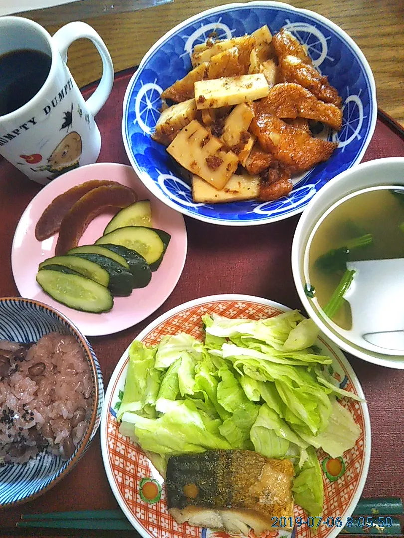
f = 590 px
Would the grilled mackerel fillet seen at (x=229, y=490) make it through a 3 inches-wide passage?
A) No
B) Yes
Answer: B)
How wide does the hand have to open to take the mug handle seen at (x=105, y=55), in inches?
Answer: 1.2 inches
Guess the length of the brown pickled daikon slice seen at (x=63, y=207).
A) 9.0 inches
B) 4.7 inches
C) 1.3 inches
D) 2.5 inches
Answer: D)
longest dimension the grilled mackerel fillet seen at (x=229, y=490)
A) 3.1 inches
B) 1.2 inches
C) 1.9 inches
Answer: A)
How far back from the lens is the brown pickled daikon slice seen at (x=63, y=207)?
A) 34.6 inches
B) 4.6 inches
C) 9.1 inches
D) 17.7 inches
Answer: D)
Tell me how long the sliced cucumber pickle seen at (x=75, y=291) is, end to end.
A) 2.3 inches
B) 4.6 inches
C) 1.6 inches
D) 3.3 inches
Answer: A)
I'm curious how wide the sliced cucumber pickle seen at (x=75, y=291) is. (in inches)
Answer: 0.9 inches
